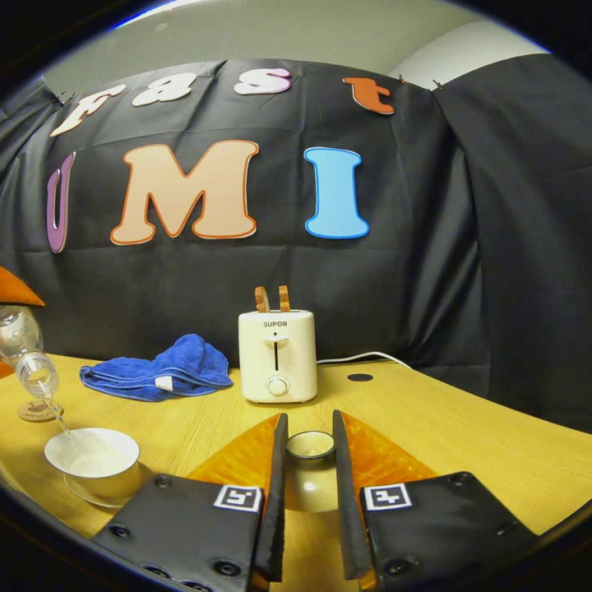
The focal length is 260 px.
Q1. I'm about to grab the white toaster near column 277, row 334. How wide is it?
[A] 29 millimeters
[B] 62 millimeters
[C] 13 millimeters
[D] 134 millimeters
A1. [D]

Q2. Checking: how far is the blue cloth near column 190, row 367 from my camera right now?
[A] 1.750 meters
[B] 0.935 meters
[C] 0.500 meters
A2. [C]

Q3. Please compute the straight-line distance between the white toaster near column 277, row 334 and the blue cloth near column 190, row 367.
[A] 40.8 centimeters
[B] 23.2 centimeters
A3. [B]

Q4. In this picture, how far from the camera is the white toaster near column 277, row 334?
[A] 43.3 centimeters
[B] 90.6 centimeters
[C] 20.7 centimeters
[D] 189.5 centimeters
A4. [A]

